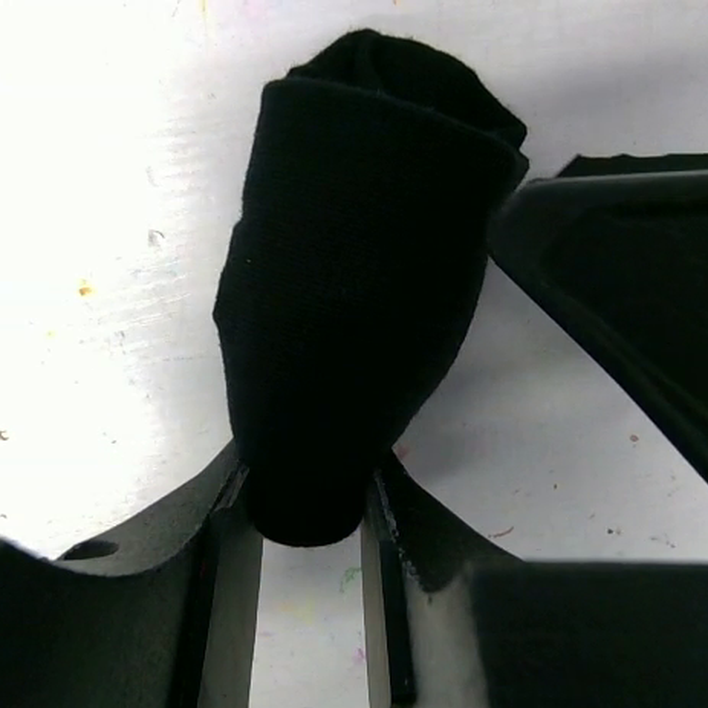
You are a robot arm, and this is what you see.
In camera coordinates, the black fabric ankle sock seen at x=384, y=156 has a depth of ninety-seven millimetres.
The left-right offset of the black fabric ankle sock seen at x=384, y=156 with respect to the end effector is thirteen millimetres to the right.
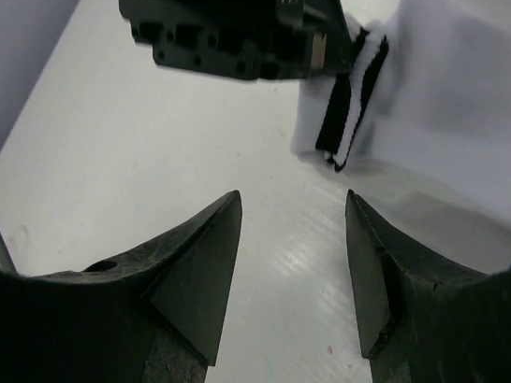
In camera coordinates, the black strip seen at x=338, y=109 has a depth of one hundred eighty-three millimetres.
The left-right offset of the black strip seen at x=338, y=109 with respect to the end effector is twenty-one millimetres to the right.
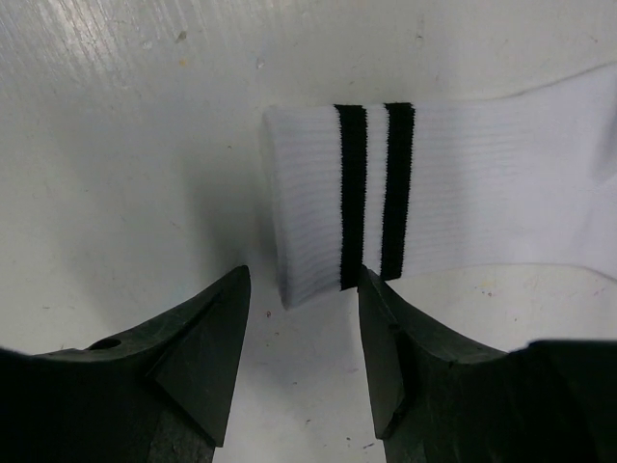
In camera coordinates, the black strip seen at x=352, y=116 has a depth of one hundred thirty-three millimetres.
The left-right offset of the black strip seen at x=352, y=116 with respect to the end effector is eighteen millimetres to the right.
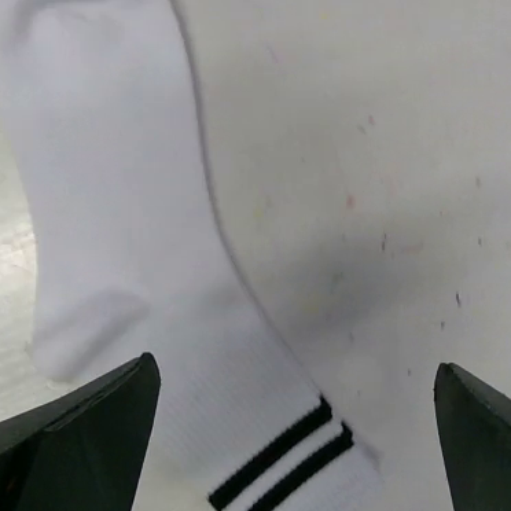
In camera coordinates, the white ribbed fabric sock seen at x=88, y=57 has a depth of two hundred thirty-two millimetres.
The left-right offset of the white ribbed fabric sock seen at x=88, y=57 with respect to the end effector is ninety-five millimetres to the left.
